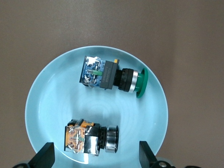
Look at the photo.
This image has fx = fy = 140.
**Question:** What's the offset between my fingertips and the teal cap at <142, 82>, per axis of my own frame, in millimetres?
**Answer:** right: 53, up: 70 and forward: 12

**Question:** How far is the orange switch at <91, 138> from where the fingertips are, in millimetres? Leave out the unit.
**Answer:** 15

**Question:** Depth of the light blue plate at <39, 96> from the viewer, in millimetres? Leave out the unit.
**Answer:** 193

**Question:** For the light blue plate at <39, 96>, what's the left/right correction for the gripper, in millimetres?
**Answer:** left: 81

